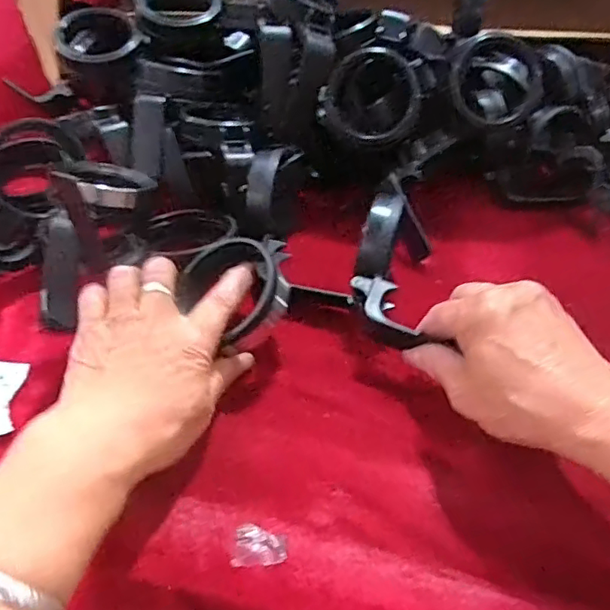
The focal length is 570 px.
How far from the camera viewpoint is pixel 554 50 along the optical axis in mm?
491

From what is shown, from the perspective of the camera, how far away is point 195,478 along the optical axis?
0.307m

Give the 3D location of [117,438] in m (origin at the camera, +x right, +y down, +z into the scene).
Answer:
(-0.083, 0.060, 0.256)

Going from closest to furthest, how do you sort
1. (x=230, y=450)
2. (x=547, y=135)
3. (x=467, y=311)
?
(x=467, y=311)
(x=230, y=450)
(x=547, y=135)

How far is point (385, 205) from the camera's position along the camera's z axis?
14.34 inches

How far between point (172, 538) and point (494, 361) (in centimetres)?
17.8

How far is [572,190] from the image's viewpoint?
485mm

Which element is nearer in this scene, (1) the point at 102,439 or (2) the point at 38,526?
(2) the point at 38,526

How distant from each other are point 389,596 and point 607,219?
14.02 inches

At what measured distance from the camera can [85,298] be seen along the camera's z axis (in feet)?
1.082

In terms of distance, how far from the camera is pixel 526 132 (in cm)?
47.3

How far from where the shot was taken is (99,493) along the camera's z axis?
0.238 metres

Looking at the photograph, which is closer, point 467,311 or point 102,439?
point 102,439

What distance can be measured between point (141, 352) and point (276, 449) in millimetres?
93

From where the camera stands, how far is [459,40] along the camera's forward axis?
0.435m

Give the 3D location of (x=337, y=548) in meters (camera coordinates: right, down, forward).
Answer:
(0.016, 0.121, 0.285)

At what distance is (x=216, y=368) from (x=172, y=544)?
96mm

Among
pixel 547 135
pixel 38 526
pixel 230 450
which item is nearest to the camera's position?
pixel 38 526

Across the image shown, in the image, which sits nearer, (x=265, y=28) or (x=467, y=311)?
(x=467, y=311)

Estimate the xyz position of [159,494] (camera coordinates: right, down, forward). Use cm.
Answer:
(-7.6, 9.9, 30.0)

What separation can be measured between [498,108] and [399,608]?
1.245 ft

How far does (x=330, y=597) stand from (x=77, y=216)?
0.808 feet

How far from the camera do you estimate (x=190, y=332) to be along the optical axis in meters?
0.315
